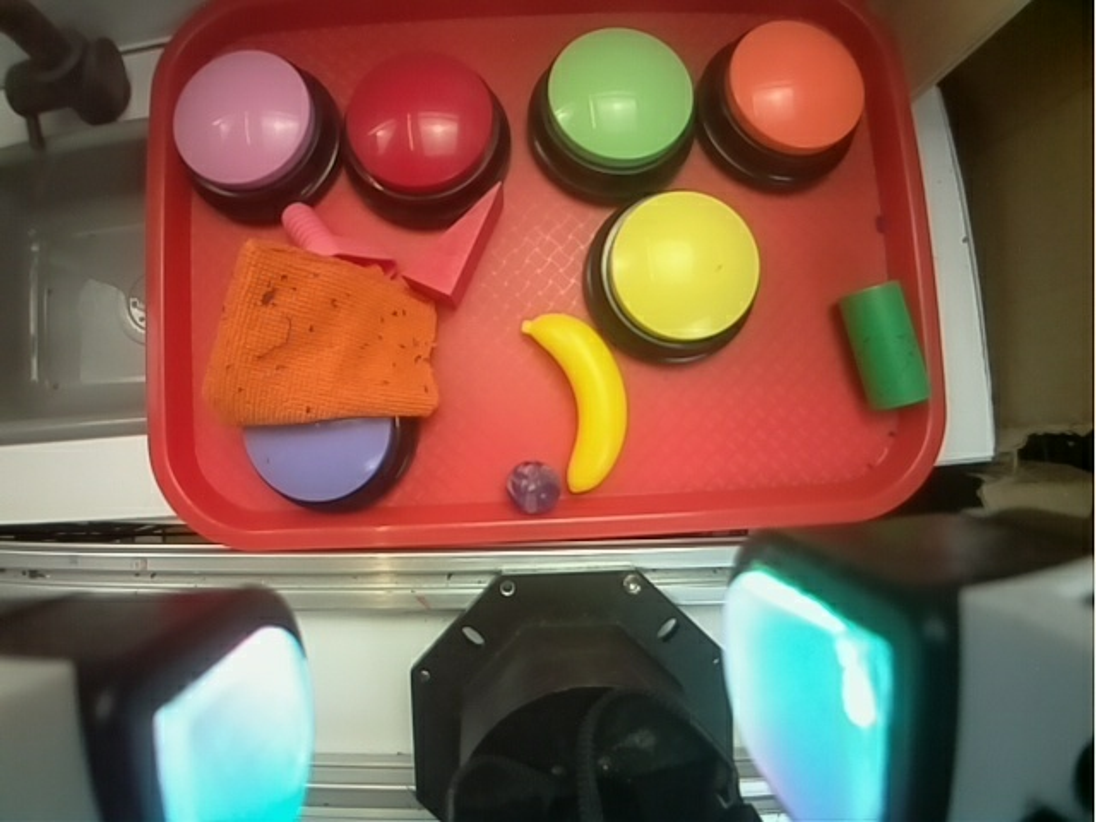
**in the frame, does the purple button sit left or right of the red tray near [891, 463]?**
Left.

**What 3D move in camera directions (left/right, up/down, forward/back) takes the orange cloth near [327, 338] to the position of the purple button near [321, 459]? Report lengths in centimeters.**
1.2 centimetres to the left, 5.2 centimetres down, 2.5 centimetres forward.

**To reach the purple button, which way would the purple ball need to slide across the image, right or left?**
Left.

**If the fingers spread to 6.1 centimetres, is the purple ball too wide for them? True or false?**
False.

